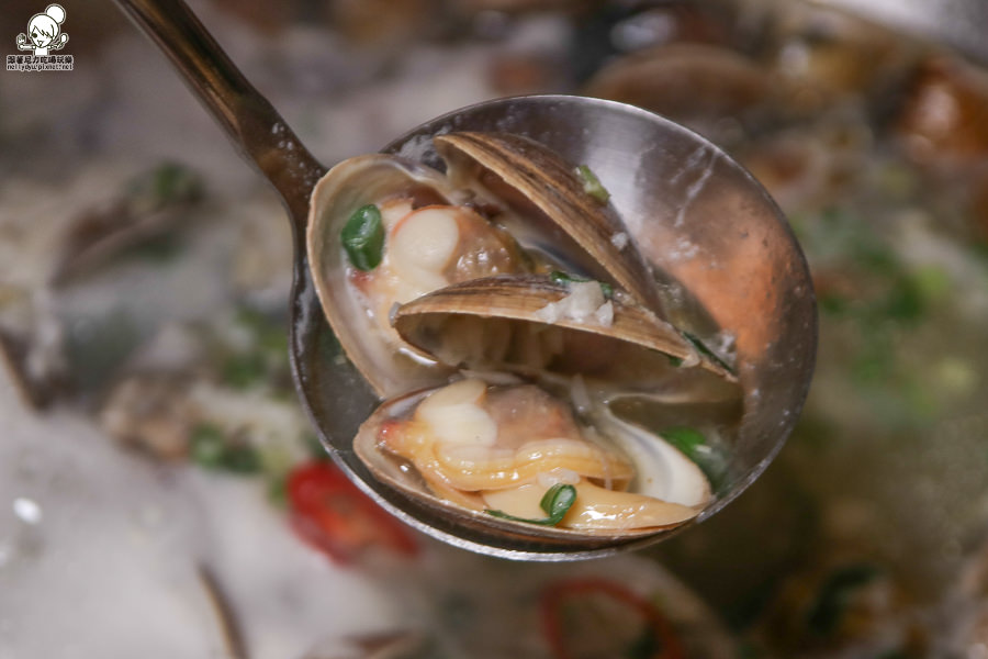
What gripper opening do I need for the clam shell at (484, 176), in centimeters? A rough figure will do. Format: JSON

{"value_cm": 4}

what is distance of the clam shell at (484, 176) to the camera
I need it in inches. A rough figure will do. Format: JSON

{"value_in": 5}

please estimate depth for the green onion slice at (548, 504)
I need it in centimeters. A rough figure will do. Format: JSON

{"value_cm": 11}

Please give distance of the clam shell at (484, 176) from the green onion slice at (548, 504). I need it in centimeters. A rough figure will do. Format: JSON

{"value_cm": 4}

